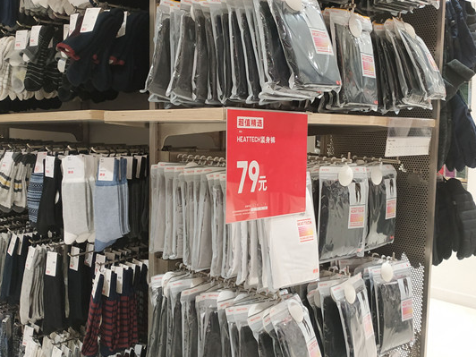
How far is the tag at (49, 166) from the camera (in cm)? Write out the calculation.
Edge pixels: (50, 155), (48, 177)
Real size ≈ 6.9 cm
Size in the image = sqrt((50 - 48)^2 + (177 - 155)^2) = 22 px
Focal length ≈ 500 px
Distance from the camera = focal length * real size / size in the image = 500 * 6.9 / 22 = 156.8 cm
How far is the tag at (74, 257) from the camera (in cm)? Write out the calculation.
Edge pixels: (74, 246), (73, 270)
Real size ≈ 7.3 cm
Size in the image = sqrt((74 - 73)^2 + (270 - 246)^2) = 24 px
Distance from the camera = focal length * real size / size in the image = 500 * 7.3 / 24 = 152.1 cm
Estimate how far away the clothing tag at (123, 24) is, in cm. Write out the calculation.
Edge pixels: (127, 11), (118, 37)
Real size ≈ 8.0 cm
Size in the image = sqrt((127 - 118)^2 + (37 - 11)^2) = 28 px
Distance from the camera = focal length * real size / size in the image = 500 * 8.0 / 28 = 142.9 cm
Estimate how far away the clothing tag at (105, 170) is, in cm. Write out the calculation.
Edge pixels: (105, 157), (105, 181)
Real size ≈ 6.8 cm
Size in the image = 181 - 157 = 24 px
Distance from the camera = focal length * real size / size in the image = 500 * 6.8 / 24 = 141.7 cm
